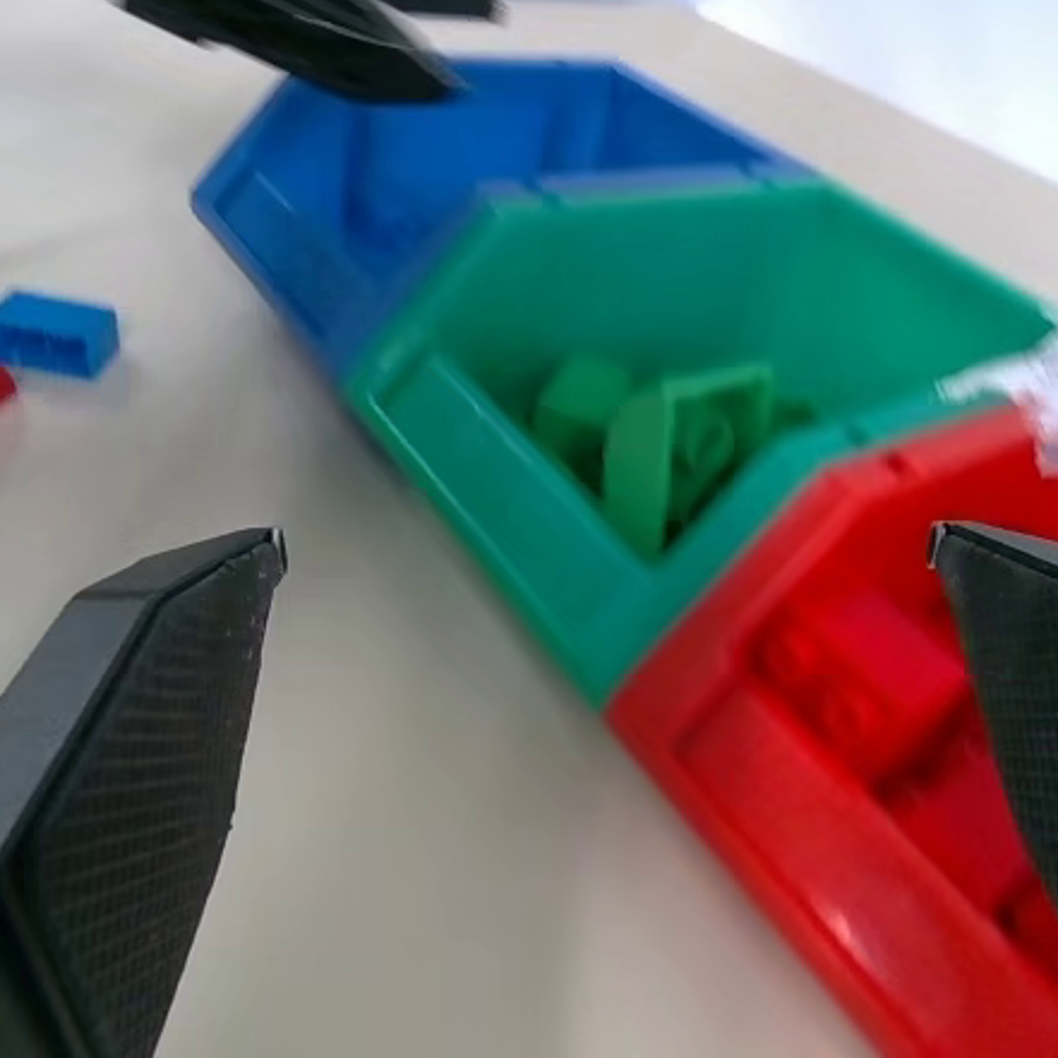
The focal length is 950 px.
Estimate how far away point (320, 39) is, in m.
0.216
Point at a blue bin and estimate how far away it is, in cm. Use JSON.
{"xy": [337, 200], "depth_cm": 33.9}
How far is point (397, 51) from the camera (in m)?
0.222
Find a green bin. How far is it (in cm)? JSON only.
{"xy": [780, 272], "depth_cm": 31.8}
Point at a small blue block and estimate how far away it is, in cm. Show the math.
Pixel: (34, 332)
Opposite edges: (44, 369), (58, 298)
Size in the image = √((58 − 44)² + (369 − 298)²) = 72 px
True size ≈ 2.2 cm
Depth = focal length × true size / size in the image = 950 × 2.2 / 72 = 29.0 cm
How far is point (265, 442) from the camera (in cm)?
27.5
